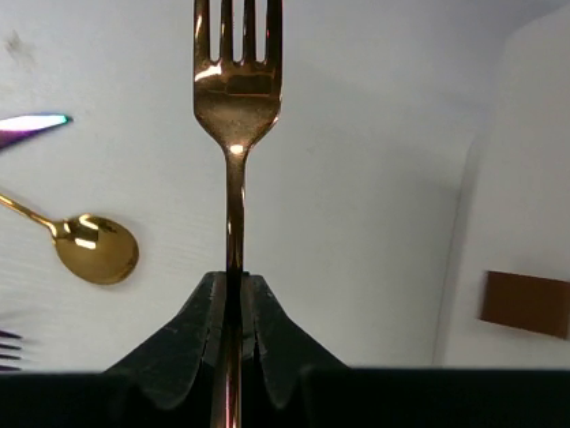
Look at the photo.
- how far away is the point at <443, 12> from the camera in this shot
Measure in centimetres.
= 43.8
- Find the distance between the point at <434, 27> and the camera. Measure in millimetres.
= 434
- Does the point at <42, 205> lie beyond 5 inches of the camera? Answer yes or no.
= yes
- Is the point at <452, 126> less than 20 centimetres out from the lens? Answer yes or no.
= no
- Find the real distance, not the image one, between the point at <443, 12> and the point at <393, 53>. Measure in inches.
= 2.3
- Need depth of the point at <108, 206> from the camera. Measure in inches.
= 13.3
